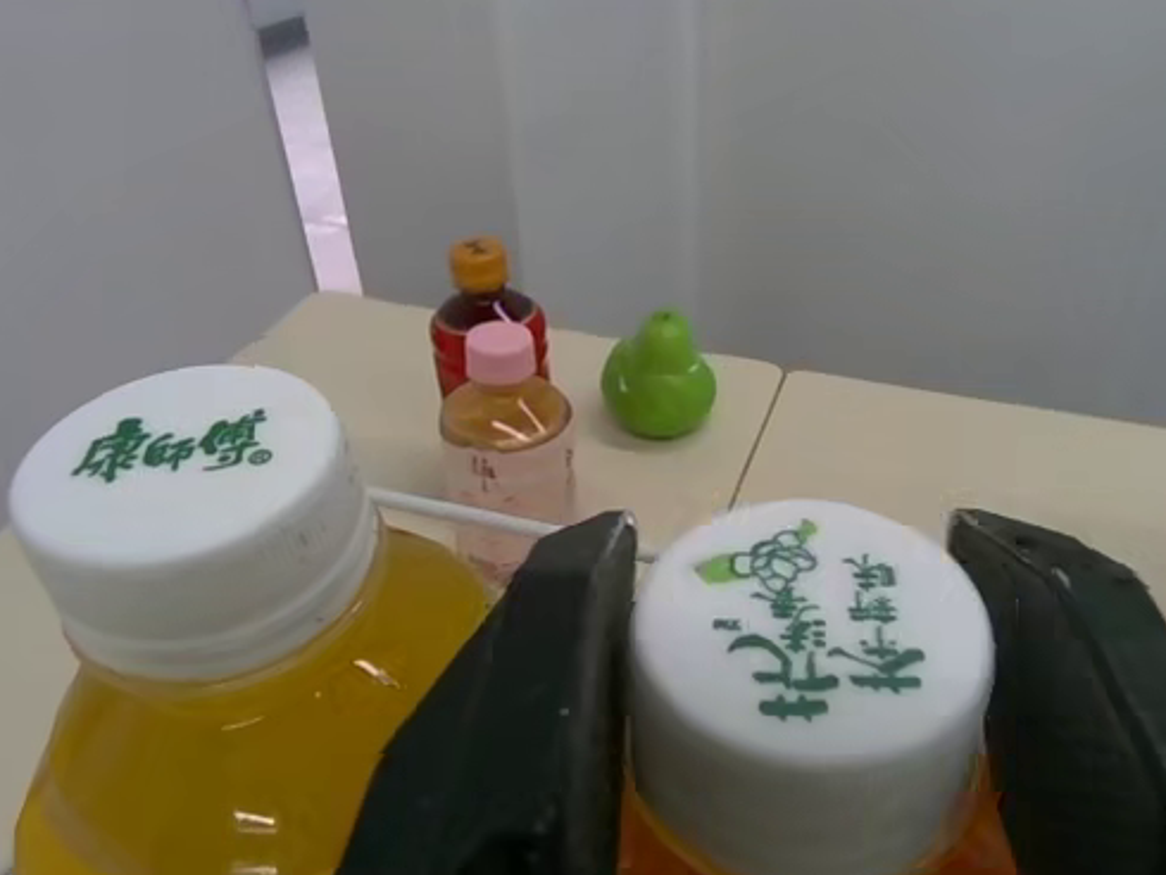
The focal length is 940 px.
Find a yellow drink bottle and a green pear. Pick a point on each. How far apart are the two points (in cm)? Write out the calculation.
Yellow drink bottle: at (186, 685), depth ≈ 9.3 cm
Green pear: at (660, 381), depth ≈ 56.3 cm
Offset across the image ≈ 6.8 cm
Depth offset = 56.3 - 9.3 = 47.0 cm
Distance = sqrt(offset across the image^2 + depth offset^2) = sqrt(6.8^2 + 47.0^2) = 47.5 cm
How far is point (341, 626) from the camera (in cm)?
10.0
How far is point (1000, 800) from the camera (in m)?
0.082
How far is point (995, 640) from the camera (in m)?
0.086
